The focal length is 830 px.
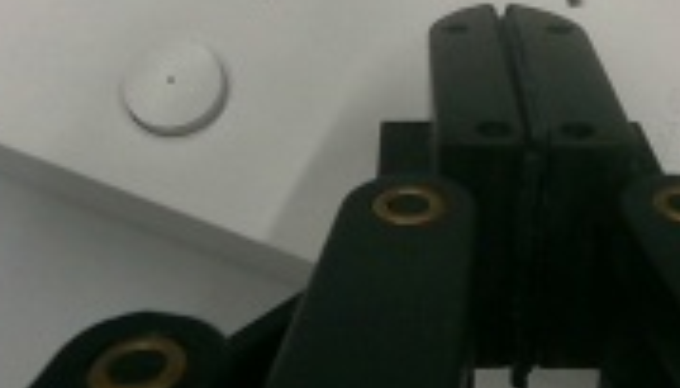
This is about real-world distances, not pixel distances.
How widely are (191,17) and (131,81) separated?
1.3 centimetres

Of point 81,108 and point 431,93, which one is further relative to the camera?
point 81,108

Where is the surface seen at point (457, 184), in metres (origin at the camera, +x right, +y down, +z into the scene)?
(0.012, -0.001, 0.084)

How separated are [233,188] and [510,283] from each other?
47mm

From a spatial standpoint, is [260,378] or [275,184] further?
[275,184]

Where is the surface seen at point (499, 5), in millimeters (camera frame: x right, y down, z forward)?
(24, -29, 122)

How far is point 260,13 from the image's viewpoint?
0.406 ft

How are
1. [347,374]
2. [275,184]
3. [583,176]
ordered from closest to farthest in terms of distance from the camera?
[347,374] < [583,176] < [275,184]

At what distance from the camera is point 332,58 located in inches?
4.78

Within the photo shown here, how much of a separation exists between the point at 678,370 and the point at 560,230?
23mm

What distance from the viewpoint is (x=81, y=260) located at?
14.8 centimetres

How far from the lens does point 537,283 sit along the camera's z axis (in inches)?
3.38

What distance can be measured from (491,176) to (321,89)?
44 millimetres

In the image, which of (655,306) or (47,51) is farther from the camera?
(47,51)

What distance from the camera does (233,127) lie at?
12.0 cm

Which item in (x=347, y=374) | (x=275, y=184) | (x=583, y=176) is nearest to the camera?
(x=347, y=374)

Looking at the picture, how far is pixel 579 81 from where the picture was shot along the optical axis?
90 millimetres

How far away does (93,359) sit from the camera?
66mm

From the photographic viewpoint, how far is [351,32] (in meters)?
0.12

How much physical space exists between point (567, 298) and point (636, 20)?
0.06 meters

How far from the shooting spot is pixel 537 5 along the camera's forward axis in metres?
0.12

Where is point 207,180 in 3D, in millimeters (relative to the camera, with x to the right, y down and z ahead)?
(-18, -2, 119)

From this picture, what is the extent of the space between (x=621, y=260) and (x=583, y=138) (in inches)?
0.54
